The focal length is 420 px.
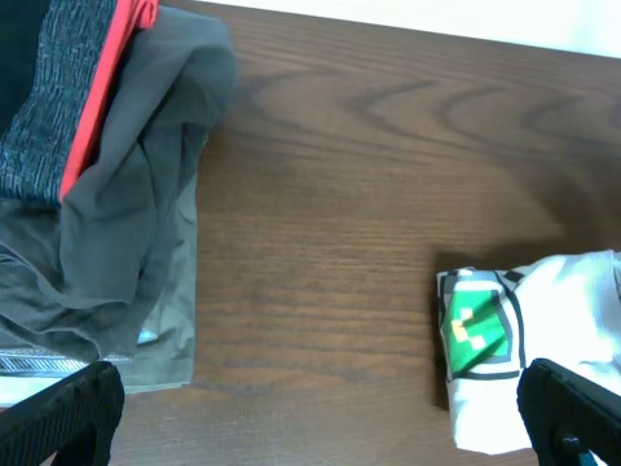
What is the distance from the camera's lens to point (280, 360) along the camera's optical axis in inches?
12.71

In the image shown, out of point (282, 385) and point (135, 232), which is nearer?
point (135, 232)

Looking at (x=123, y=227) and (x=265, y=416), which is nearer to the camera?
(x=123, y=227)

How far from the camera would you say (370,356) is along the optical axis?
0.341 meters

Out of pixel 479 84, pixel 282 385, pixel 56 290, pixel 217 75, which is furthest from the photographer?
pixel 479 84

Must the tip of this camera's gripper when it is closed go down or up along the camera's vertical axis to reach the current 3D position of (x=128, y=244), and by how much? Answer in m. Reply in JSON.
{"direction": "up", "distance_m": 0.028}

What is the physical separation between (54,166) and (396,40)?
355 millimetres

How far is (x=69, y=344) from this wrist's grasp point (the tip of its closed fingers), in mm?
182

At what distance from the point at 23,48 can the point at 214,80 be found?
0.111 m

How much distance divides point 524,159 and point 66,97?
1.378 ft

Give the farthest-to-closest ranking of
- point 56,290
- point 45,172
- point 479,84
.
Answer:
point 479,84 > point 45,172 > point 56,290

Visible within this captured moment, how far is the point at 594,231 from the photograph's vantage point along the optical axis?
439 mm

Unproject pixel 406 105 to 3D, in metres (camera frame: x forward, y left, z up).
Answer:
(0.423, -0.098, 0.129)

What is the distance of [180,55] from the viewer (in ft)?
0.887

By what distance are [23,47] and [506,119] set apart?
43.4cm

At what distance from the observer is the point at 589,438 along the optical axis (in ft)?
0.234

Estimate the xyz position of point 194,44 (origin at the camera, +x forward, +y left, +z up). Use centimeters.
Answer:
(27.5, 7.5, 12.3)

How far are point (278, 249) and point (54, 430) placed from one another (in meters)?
0.276

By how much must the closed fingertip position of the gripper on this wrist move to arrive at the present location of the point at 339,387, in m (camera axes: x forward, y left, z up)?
(0.233, -0.021, -0.087)

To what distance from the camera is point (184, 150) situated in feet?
0.950

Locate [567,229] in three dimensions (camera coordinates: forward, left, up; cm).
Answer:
(43.0, -26.9, 0.3)

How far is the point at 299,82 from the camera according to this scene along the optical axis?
1.310 feet

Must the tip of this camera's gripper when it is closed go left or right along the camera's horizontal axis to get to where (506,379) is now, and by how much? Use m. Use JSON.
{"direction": "right", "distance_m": 0.142}

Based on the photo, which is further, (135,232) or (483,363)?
(483,363)

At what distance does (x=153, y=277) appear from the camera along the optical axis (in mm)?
254

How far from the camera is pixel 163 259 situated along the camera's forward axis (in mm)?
261

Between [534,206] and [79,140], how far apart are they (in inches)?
16.15
